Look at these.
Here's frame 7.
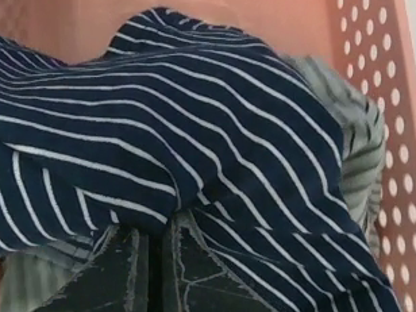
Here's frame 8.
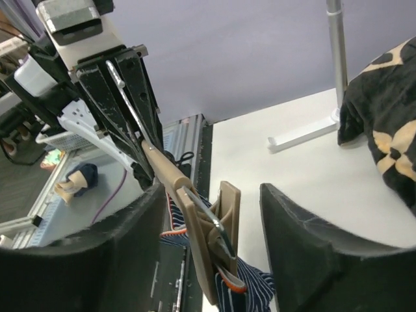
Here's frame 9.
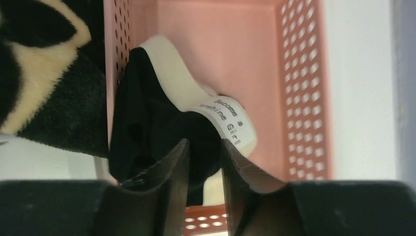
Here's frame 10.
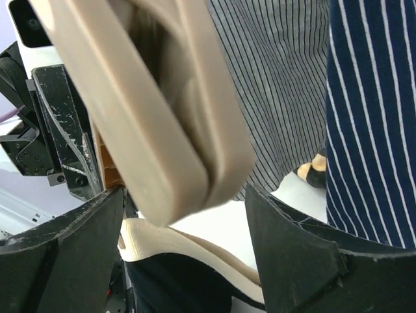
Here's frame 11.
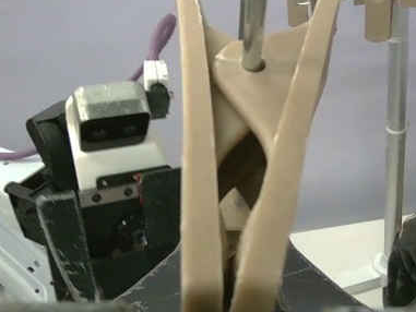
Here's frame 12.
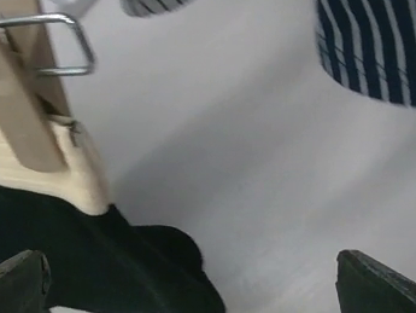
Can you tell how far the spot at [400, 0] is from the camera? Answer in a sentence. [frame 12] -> The spot at [400, 0] is at a depth of 141 mm.
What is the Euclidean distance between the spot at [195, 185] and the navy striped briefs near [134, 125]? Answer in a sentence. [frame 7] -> The distance of the spot at [195, 185] from the navy striped briefs near [134, 125] is about 20 mm.
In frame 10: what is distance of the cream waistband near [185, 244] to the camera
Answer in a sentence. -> Looking through the camera, the cream waistband near [185, 244] is about 227 mm away.
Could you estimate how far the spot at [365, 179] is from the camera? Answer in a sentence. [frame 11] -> From where the picture was taken, the spot at [365, 179] is about 855 mm away.
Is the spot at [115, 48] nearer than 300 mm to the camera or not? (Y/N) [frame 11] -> N
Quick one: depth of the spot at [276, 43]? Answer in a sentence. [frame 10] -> As far as I can tell, the spot at [276, 43] is 279 mm from the camera.
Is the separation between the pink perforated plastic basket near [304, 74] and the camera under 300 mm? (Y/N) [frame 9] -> Y
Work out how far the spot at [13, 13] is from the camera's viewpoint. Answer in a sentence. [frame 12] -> The scene depth at the spot at [13, 13] is 154 mm.
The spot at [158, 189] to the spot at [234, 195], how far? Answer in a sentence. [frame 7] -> The direct distance between the spot at [158, 189] and the spot at [234, 195] works out to 25 mm.
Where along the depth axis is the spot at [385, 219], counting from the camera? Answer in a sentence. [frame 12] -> Measured from the camera, the spot at [385, 219] is 367 mm away.
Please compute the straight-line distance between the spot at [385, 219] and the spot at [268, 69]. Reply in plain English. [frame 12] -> Straight-line distance, the spot at [385, 219] to the spot at [268, 69]: 163 mm.
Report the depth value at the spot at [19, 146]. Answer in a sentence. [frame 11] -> In camera coordinates, the spot at [19, 146] has a depth of 827 mm.
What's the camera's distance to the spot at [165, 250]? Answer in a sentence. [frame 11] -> From where the picture was taken, the spot at [165, 250] is about 306 mm away.
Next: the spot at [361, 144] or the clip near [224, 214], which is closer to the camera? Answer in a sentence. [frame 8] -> Comparing the spot at [361, 144] with the clip near [224, 214], the nearer to the camera is the clip near [224, 214].
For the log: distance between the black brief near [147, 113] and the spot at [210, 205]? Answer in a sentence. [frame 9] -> The vector from the black brief near [147, 113] to the spot at [210, 205] has a length of 147 mm.
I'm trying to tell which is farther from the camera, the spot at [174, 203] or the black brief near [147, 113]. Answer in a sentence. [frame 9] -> Checking the spot at [174, 203] against the black brief near [147, 113], the farther from the camera turns out to be the black brief near [147, 113].
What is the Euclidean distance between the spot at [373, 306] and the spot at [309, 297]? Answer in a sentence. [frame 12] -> The Euclidean distance from the spot at [373, 306] to the spot at [309, 297] measures 255 mm.
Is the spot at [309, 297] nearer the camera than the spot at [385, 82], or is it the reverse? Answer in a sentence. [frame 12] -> Checking the spot at [309, 297] against the spot at [385, 82], the one with less depth is the spot at [385, 82].
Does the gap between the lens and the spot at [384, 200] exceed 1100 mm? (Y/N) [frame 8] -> N
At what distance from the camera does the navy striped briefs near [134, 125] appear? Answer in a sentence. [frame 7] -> The navy striped briefs near [134, 125] are at a depth of 132 mm.
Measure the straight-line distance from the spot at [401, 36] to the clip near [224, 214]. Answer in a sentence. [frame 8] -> Going straight from the spot at [401, 36] to the clip near [224, 214] covers 804 mm.
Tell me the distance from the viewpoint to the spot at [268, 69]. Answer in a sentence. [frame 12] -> The spot at [268, 69] has a depth from the camera of 452 mm.
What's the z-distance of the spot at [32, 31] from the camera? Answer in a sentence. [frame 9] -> From the lens, the spot at [32, 31] is about 119 mm away.
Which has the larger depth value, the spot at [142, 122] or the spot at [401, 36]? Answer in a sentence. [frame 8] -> Measured from the camera, the farther of the spot at [142, 122] and the spot at [401, 36] is the spot at [401, 36].
